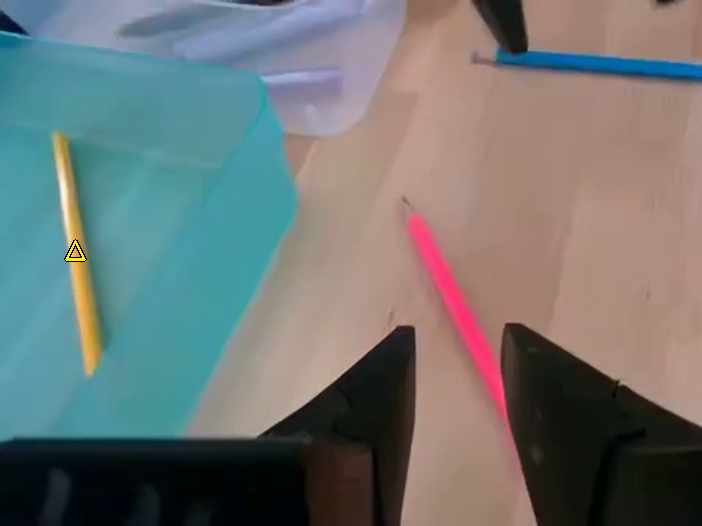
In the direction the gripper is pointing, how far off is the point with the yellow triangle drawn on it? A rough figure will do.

119 mm

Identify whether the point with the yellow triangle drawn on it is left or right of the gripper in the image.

left

